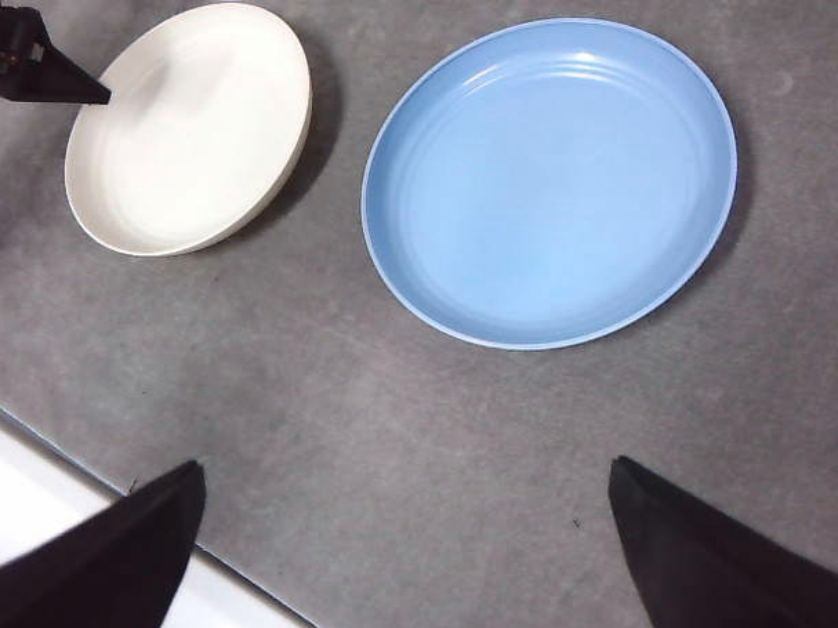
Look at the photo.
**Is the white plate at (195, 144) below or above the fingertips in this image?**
The white plate at (195, 144) appears above the fingertips in the image.

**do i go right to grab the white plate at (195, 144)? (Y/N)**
N.

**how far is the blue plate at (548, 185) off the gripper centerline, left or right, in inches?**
My estimate is 3.2 inches to the right.

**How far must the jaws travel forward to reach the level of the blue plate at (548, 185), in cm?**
That'd be 26.2 centimetres.

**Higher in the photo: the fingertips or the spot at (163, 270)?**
The spot at (163, 270) is higher in the photo.

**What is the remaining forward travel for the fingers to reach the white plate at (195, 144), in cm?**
Approximately 37.2 centimetres.

